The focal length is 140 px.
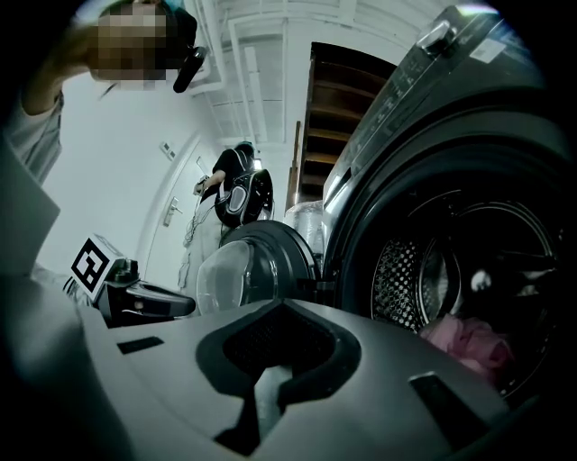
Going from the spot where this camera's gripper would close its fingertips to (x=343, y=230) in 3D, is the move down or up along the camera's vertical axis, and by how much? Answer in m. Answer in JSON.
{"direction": "up", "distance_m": 0.057}

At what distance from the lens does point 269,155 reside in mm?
2100

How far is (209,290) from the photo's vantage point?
315mm

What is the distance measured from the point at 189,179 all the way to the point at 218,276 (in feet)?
5.550

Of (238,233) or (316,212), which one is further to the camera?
(316,212)

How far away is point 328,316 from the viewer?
3.07 inches

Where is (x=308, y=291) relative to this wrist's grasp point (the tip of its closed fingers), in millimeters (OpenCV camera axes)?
(60, 88, 199)

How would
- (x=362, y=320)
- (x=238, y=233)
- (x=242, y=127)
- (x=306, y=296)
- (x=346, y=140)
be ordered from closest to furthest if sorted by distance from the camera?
(x=362, y=320), (x=306, y=296), (x=238, y=233), (x=346, y=140), (x=242, y=127)

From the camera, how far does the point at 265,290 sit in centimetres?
32.5

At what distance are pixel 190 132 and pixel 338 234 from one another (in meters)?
1.972

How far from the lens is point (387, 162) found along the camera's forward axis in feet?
0.562

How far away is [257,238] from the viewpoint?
1.374 ft

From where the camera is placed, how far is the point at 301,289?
0.311m

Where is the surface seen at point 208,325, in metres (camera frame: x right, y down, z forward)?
(-0.044, 0.053, 0.062)

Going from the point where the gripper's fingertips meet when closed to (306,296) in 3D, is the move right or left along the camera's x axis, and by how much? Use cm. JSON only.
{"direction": "right", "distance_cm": 5.5}

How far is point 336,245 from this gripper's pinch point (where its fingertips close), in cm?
23.8

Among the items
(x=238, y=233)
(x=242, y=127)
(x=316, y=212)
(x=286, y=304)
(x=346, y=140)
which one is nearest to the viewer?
(x=286, y=304)

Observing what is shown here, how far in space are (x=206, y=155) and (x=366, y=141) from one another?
2.131 meters

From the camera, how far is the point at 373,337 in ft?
0.172

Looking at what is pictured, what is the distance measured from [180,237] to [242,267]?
160.3 cm

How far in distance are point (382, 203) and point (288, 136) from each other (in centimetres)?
202.4

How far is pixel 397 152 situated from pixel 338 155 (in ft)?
5.245

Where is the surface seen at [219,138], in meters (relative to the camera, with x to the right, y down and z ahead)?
(-1.047, -1.468, 1.756)

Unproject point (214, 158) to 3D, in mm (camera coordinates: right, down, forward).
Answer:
(-1128, -1153, 1823)

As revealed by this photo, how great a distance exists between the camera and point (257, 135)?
1727mm

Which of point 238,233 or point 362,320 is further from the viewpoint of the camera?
point 238,233

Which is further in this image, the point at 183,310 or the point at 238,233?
the point at 238,233
